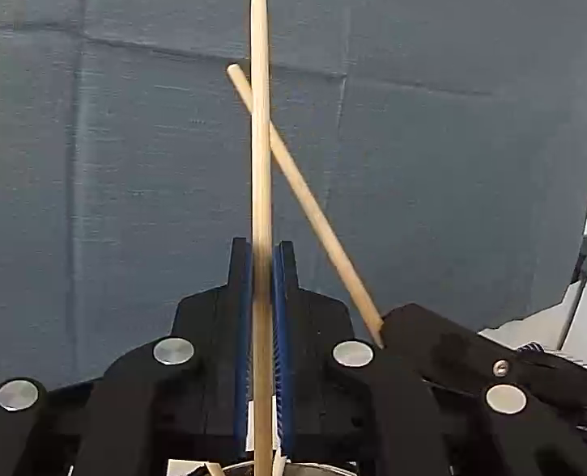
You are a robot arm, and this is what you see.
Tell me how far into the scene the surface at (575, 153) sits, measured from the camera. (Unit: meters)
0.665
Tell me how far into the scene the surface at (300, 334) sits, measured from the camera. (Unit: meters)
0.090
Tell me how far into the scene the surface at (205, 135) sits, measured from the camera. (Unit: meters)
0.336
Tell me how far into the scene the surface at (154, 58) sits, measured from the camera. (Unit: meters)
0.296
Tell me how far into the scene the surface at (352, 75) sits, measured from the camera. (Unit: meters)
0.387
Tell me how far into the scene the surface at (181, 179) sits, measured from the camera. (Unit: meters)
0.338
